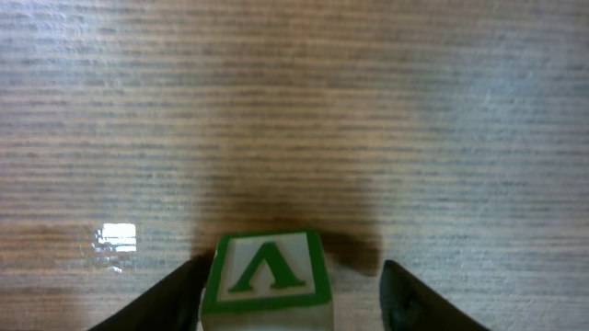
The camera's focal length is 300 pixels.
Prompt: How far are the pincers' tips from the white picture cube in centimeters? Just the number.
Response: 2.3

